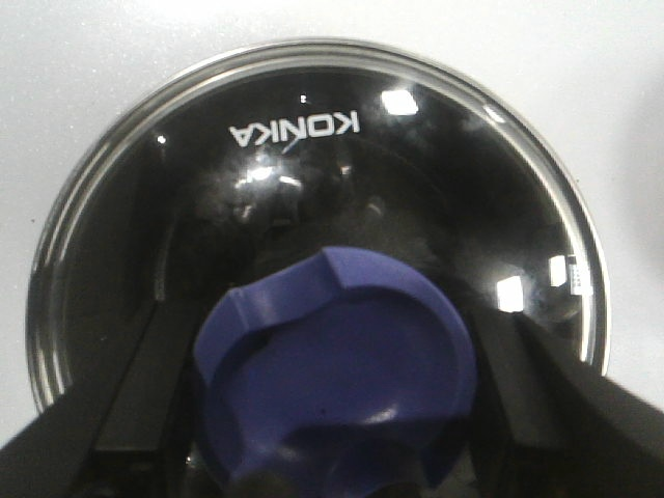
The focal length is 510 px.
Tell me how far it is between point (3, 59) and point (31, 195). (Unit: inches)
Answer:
I get 2.4in.
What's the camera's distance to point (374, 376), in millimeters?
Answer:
Somewhere near 95mm.
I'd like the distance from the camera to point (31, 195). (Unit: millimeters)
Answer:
I'd say 233mm.
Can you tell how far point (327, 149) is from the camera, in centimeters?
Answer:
That's 14.7cm.
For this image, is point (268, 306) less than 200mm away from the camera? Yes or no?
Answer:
Yes
